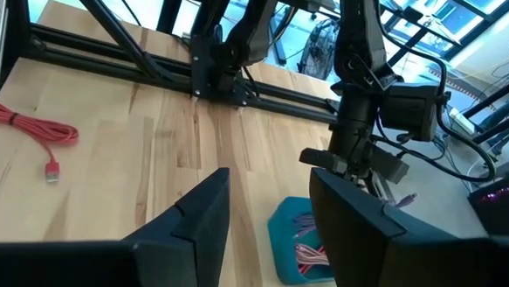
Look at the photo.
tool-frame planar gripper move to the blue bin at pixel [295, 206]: Right 69 mm; down 229 mm.
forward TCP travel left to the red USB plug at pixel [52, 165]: 250 mm.
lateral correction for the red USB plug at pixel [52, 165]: Left.
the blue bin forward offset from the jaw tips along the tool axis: 301 mm.
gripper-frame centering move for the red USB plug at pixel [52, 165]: Left 281 mm; down 127 mm.
